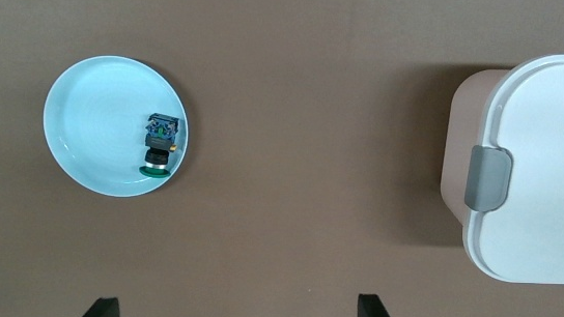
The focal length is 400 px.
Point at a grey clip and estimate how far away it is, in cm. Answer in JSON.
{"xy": [487, 180], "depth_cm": 38.7}
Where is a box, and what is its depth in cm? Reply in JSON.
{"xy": [539, 178], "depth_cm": 38.8}
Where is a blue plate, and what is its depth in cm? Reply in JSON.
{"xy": [87, 126], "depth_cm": 53.0}
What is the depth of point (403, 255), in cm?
57.9
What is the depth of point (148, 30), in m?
0.498
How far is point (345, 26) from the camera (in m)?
0.495
